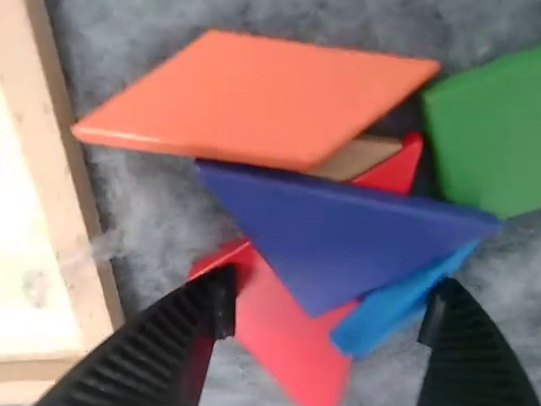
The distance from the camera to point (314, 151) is 82 mm.
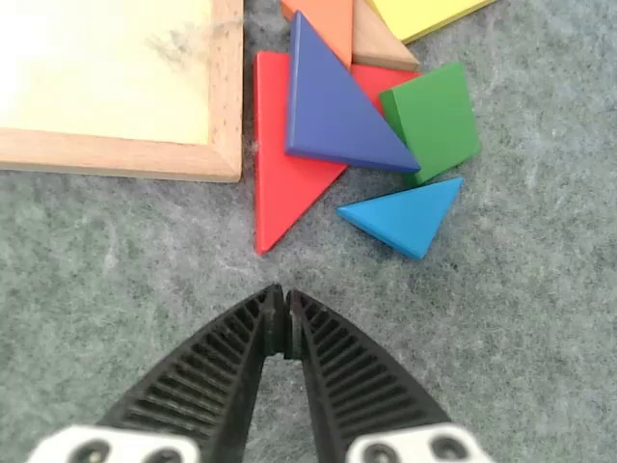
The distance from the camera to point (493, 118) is 182 mm.
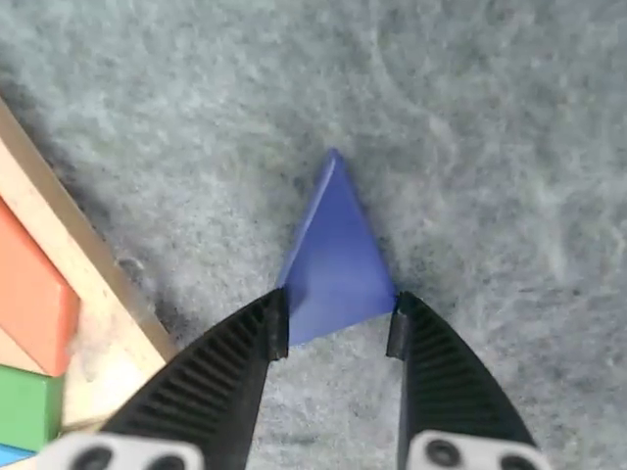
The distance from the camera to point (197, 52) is 103 mm.
